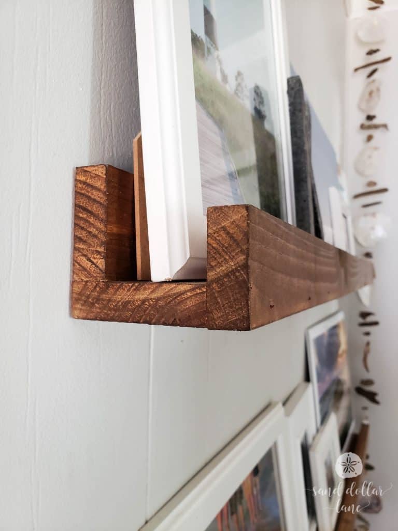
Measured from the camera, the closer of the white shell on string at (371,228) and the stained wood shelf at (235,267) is the stained wood shelf.
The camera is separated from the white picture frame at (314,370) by 106 cm.
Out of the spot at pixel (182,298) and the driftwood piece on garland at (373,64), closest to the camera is the spot at pixel (182,298).
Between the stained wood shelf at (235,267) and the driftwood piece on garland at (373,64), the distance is 108 cm.
